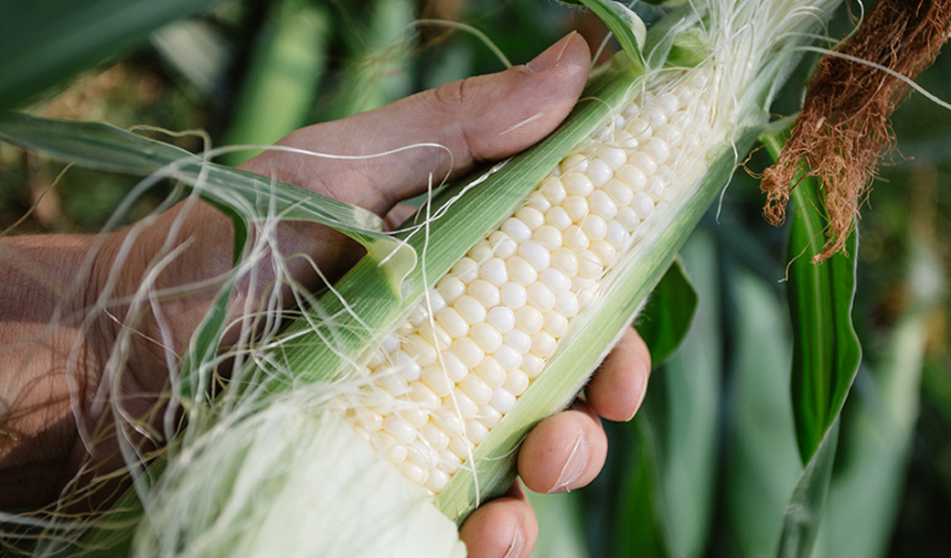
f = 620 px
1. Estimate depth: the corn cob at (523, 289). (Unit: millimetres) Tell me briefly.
From the viewpoint of this photo, the corn cob at (523, 289) is 158 millimetres away.
